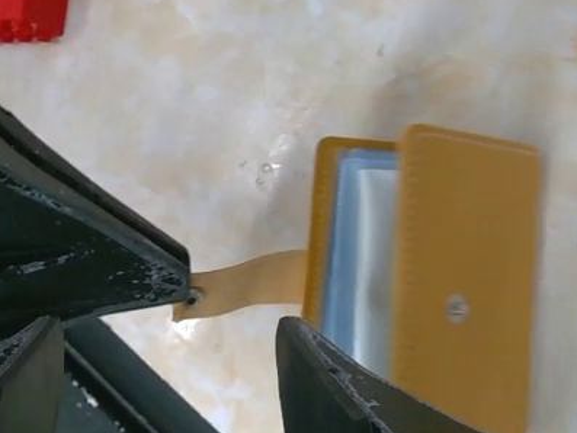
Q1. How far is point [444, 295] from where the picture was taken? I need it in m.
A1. 0.199

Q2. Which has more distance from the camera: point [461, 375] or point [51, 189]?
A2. point [461, 375]

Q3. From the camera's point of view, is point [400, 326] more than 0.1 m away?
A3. Yes.

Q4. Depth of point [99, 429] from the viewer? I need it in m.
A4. 0.311

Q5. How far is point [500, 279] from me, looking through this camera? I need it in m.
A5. 0.215

